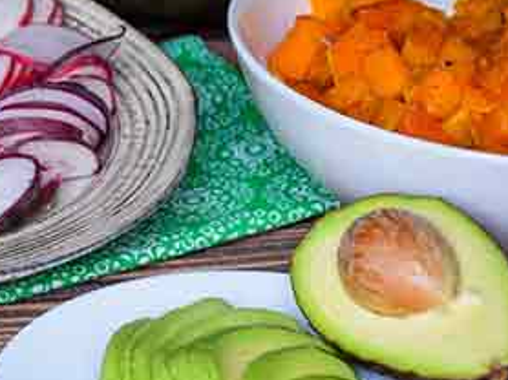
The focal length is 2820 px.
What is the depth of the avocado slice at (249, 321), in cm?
90.1
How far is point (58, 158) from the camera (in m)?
1.033
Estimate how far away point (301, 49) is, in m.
1.034
